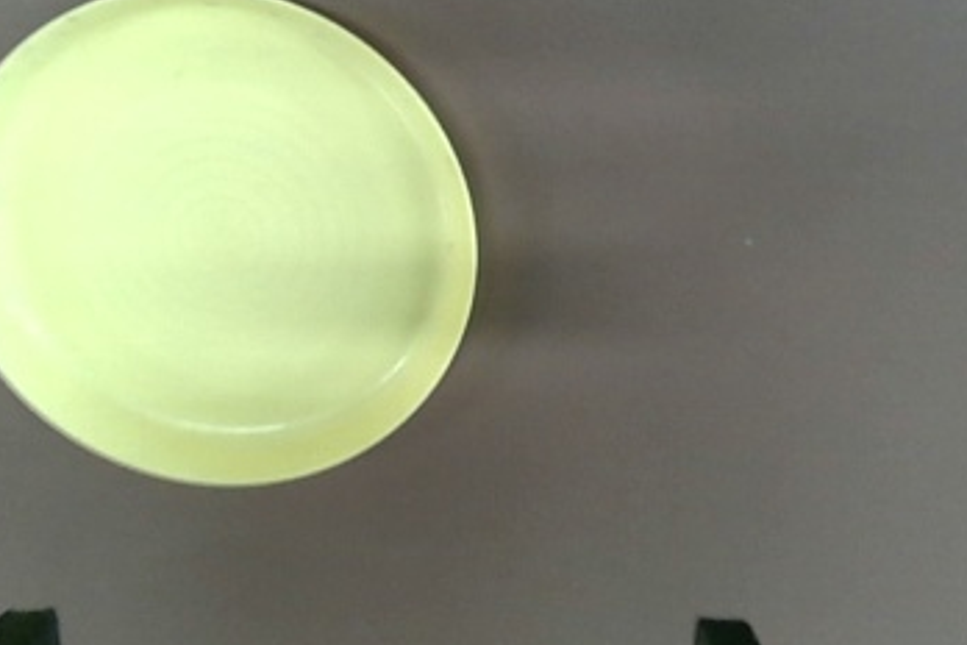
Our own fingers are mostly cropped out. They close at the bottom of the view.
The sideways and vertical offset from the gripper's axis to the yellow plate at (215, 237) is 7 centimeters to the left and 4 centimeters up.
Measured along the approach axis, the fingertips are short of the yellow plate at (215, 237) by 23 centimeters.
